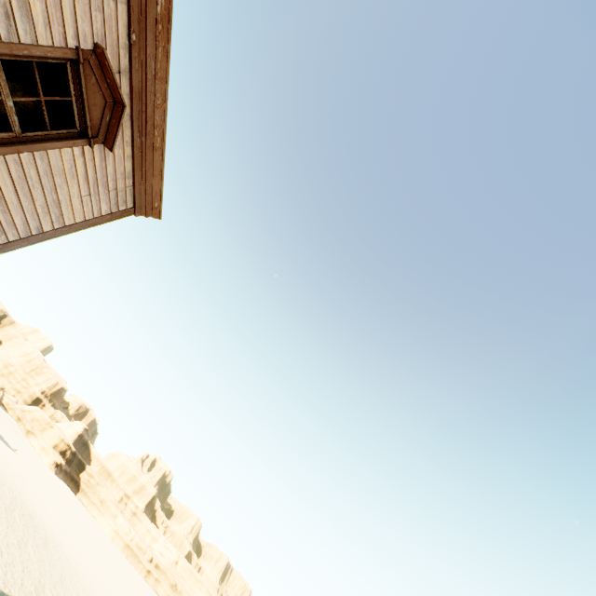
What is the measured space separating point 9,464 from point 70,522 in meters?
11.9

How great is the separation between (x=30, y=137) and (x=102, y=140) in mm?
917

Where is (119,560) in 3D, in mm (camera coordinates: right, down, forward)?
(-31437, 46211, 52531)

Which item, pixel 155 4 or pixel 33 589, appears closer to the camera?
pixel 155 4

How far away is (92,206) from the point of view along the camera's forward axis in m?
5.34

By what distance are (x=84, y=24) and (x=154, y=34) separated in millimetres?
861

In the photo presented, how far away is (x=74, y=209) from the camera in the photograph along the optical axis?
5117 millimetres

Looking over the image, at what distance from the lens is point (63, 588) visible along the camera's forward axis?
16.1 metres

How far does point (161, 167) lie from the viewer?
5672 mm

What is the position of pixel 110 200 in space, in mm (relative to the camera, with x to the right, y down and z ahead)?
(-3490, -1810, 5543)

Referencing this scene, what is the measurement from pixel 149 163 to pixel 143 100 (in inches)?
42.3

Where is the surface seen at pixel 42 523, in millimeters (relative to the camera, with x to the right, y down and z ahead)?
(-19314, 17063, 22516)

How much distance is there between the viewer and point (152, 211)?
6.33 metres

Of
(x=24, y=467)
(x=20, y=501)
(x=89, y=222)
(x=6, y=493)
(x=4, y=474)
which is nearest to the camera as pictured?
(x=89, y=222)

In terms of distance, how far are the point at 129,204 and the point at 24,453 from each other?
59762mm

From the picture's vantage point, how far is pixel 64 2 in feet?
11.0

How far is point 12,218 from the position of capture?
14.6 ft

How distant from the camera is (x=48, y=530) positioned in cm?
2281

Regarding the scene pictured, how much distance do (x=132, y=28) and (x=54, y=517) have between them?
40.9 metres

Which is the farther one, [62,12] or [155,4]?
[155,4]

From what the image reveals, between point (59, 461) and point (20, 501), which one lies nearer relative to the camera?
point (20, 501)

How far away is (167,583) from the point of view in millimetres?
73250

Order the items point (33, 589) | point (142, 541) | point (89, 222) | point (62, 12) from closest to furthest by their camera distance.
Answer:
1. point (62, 12)
2. point (89, 222)
3. point (33, 589)
4. point (142, 541)
